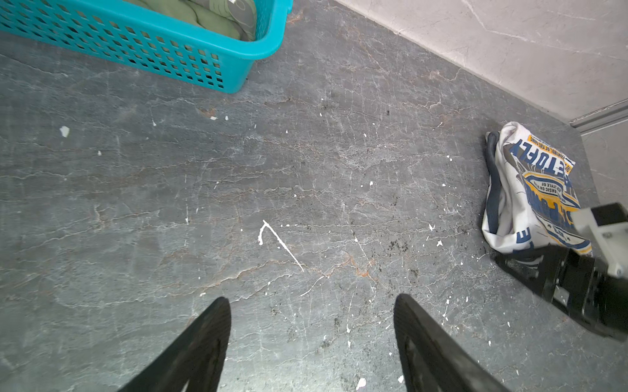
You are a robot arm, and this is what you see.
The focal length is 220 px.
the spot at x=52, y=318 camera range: 7 inches.
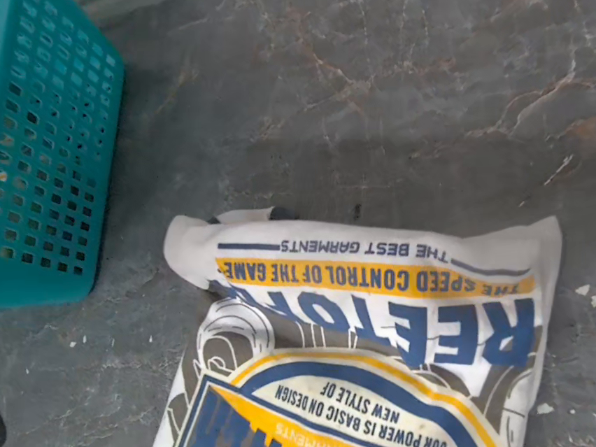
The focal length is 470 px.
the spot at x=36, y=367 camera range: 16 inches.
